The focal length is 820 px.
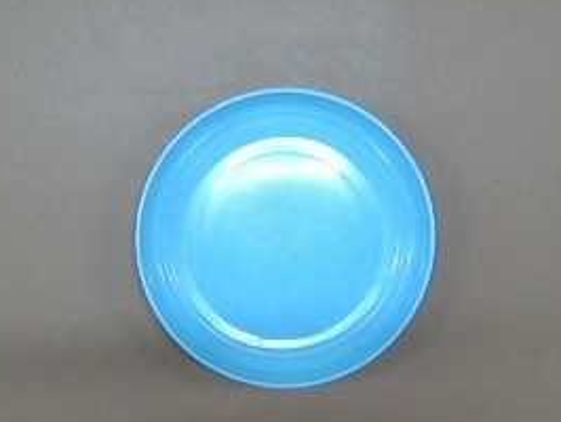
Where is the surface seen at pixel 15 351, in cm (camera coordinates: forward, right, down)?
(54.9, -18.2, 9.7)

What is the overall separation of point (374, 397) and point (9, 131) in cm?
30.9

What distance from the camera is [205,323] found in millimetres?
547

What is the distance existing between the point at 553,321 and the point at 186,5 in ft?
1.094

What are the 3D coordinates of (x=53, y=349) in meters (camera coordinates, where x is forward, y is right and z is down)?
(0.551, -0.156, 0.095)

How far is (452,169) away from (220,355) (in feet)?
0.666

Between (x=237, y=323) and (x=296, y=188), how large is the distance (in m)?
0.100

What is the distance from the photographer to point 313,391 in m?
0.566

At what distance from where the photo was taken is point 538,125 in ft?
1.881

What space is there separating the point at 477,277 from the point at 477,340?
4.5 centimetres

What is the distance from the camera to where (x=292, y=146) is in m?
0.553

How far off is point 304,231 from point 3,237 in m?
0.204

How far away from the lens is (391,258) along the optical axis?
558mm

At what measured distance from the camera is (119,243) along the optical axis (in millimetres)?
553

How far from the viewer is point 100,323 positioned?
55.3cm

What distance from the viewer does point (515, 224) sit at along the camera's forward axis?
574mm

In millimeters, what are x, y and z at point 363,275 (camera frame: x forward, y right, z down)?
(559, 56, 45)

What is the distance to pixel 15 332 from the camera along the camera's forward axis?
0.549 meters
